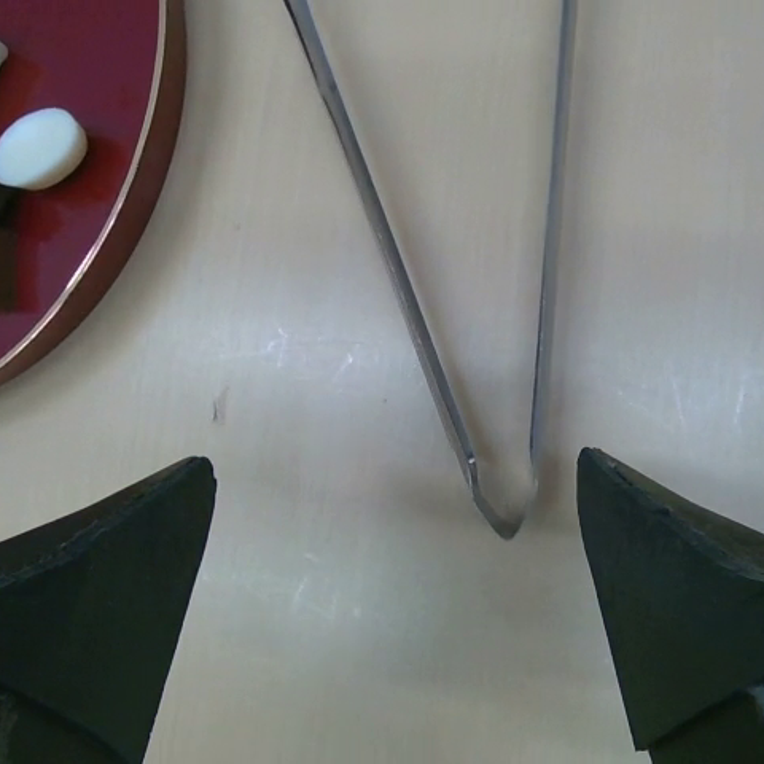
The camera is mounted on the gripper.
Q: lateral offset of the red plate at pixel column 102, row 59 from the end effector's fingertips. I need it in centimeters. 12.3 to the left
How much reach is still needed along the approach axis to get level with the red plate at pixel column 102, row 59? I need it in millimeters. 188
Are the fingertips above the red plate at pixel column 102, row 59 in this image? no
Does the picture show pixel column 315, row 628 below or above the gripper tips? below
